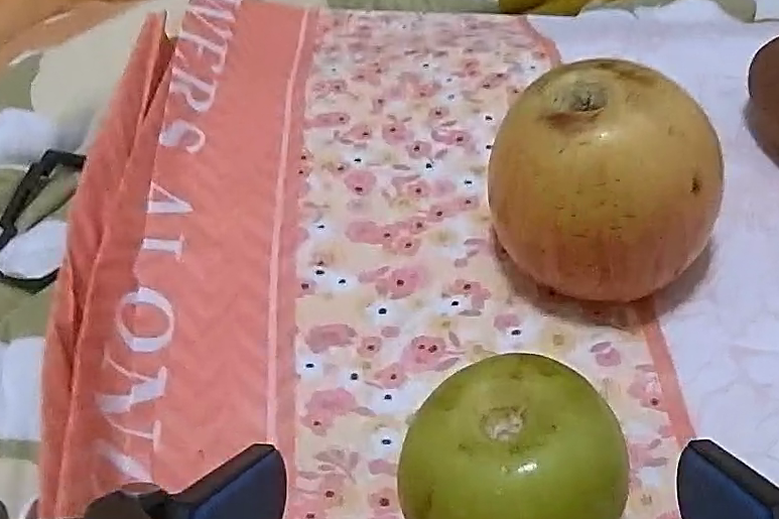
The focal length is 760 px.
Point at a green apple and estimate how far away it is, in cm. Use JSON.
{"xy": [514, 472], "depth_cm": 14.7}
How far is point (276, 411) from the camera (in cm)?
20.7
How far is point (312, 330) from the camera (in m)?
0.224
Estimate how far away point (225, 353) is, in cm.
21.9
